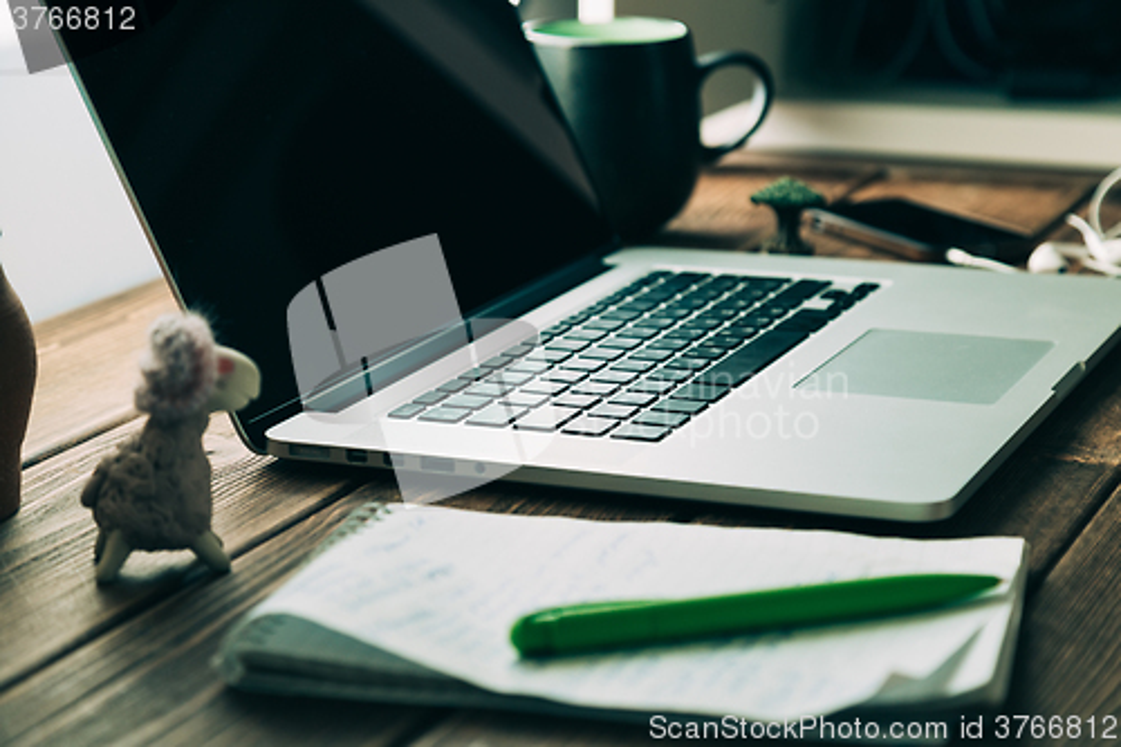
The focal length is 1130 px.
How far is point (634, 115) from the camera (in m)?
0.986
